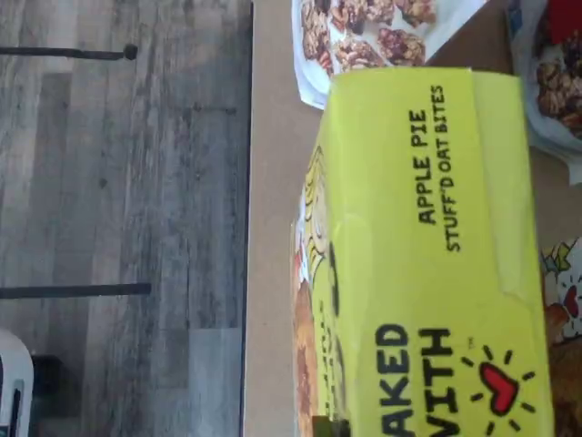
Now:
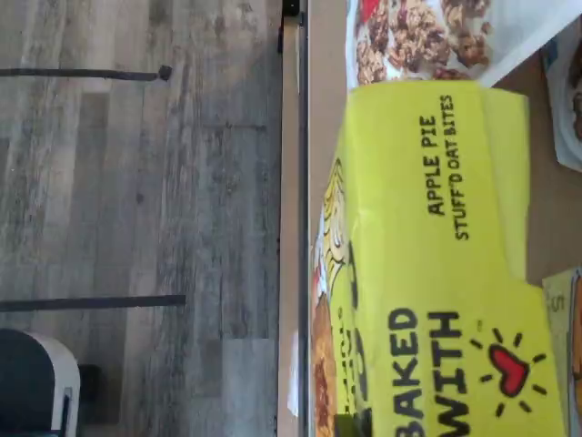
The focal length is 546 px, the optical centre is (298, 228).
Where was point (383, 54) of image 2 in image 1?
[326, 15]
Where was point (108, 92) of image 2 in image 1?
[71, 72]
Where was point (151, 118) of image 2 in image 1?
[115, 99]
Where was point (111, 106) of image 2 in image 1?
[73, 86]
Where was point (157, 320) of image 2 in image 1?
[121, 309]
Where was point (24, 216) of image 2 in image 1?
out of view
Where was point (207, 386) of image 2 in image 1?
[173, 377]
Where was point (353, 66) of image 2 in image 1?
[298, 31]
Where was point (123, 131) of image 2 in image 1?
[86, 112]
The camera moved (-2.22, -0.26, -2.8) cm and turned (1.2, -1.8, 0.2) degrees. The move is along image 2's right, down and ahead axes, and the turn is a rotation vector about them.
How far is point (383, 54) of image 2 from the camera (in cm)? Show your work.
Same point in image 1: (326, 15)
Lens distortion: small
Corrected for the turn = (326, 15) rotated by (-1.2, 1.8, -0.2) degrees = (342, 28)
Shift in x = 342 − 383 = -41 px
Pixels from centre = 342 − 298 = 44 px
Depth = (focal length × move right − pixels from centre × move ahead) ÷ shift = (546 × (-2.22) − 44 × (-2.8)) ÷ (-41) = (-1212.12 − (-123.2)) ÷ (-41) = -1088.92 ÷ (-41) = 26.6 cm
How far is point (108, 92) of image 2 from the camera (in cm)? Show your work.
Same point in image 1: (71, 72)
Lens distortion: small
Corrected for the turn = (71, 72) rotated by (-1.2, 1.8, -0.2) degrees = (92, 87)
Shift in x = 92 − 108 = -16 px
Pixels from centre = 92 − 298 = -206 px
Depth = (focal length × move right − pixels from centre × move ahead) ÷ shift = (546 × (-2.22) − (-206) × (-2.8)) ÷ (-16) = (-1212.12 − 576.8) ÷ (-16) = -1788.92 ÷ (-16) = 111.8 cm
